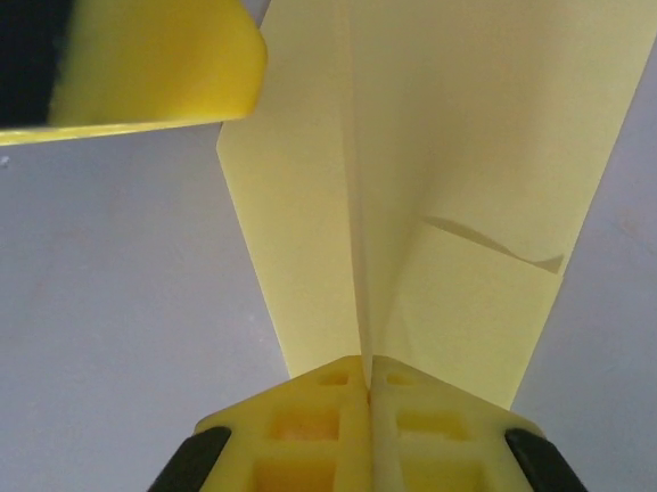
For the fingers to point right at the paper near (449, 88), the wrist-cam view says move up.
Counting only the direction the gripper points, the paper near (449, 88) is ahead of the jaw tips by 43 mm.
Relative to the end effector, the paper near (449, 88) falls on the right.
